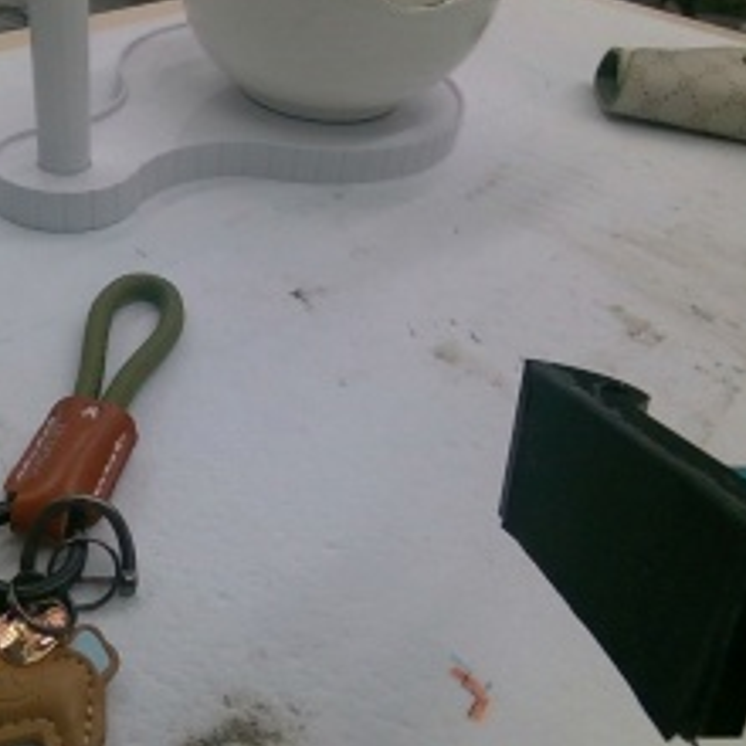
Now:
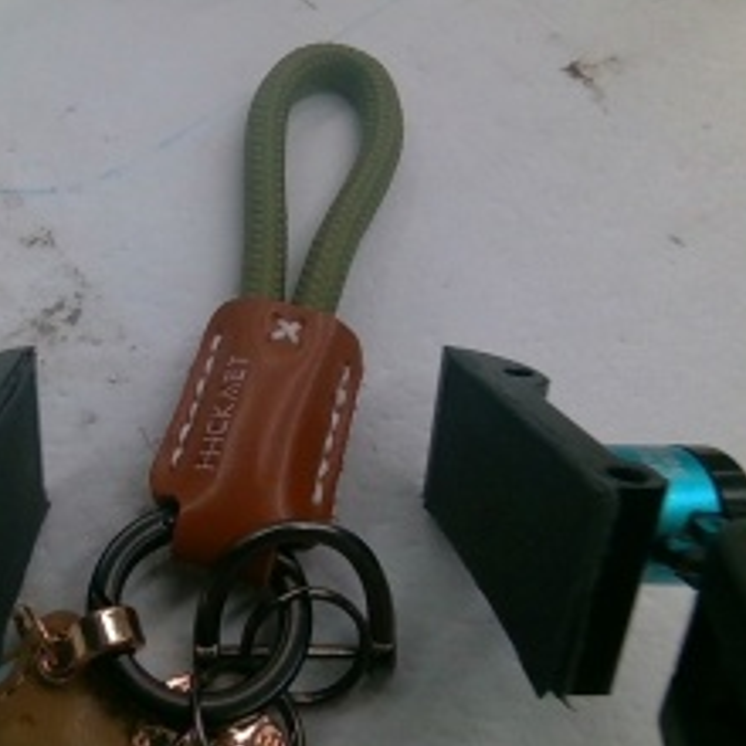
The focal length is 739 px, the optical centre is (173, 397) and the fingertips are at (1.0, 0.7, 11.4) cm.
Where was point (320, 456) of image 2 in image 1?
[101, 475]
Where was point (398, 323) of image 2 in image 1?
[170, 422]
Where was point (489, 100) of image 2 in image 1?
[243, 308]
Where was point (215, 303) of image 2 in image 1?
[55, 402]
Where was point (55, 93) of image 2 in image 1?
out of view
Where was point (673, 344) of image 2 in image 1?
[331, 436]
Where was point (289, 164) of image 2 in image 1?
[113, 336]
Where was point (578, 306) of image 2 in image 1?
[278, 416]
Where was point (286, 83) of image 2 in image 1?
[114, 293]
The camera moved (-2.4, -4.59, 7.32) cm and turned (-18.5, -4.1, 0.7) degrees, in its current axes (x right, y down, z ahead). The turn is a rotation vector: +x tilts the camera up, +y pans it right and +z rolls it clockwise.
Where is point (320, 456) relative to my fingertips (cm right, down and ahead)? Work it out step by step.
In image 1: (101, 475)
Lens distortion: small
With the camera's turn undone = (101, 475) rotated by (18.5, 4.1, -0.7) degrees = (153, 234)
Disparity in y = 234 − 456 = -222 px
Pixels from centre = 234 − 397 = -163 px
Depth = (focal length × move down − pixels from centre × move ahead) / disparity = (739 × (-4.59) − (-163) × 7.32) / (-222) = (-3392.01 − (-1193.16)) / (-222) = -2198.85 / (-222) = 9.9 cm
Right of the camera = (x − centre x) × depth / focal length = (320 − 173) × 9.9 / 739 = 2.0 cm
Down from the camera = (y − centre y) × depth / focal length = (456 − 397) × 9.9 / 739 = 0.8 cm
Offset = (right, down, depth) − fingertips = (2.0, 0.8, 9.9) − (1.0, 0.7, 11.4) = (1.0, 0.1, -1.5) cm
Between the fingers? yes
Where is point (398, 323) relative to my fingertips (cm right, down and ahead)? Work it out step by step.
In image 1: (170, 422)
Lens distortion: small
With the camera's turn undone = (170, 422) rotated by (18.5, 4.1, -0.7) degrees = (223, 177)
Disparity in x = 223 − 398 = -175 px
Pixels from centre = 223 − 173 = 50 px
Depth = (focal length × move right − pixels from centre × move ahead) / disparity = (739 × (-2.4) − 50 × 7.32) / (-175) = (-1773.6 − 366) / (-175) = -2139.6 / (-175) = 12.2 cm
Right of the camera = (x − centre x) × depth / focal length = (398 − 173) × 12.2 / 739 = 3.7 cm
Down from the camera = (y − centre y) × depth / focal length = (323 − 397) × 12.2 / 739 = -1.2 cm
Offset = (right, down, depth) − fingertips = (3.7, -1.2, 12.2) − (1.0, 0.7, 11.4) = (2.7, -1.9, 0.8) cm
Between the fingers? maybe
